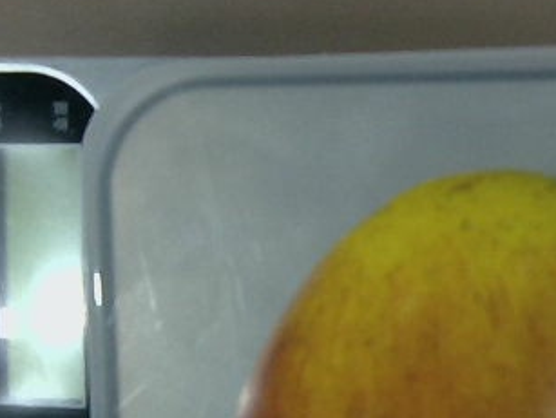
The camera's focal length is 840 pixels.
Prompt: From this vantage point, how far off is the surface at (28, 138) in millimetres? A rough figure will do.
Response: 179 millimetres.

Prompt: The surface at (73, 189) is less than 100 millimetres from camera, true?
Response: No.

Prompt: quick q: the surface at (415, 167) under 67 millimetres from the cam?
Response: No.

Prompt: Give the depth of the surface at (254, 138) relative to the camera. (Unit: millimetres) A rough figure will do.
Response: 153 millimetres.

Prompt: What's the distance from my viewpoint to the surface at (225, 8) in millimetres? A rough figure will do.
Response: 194 millimetres.

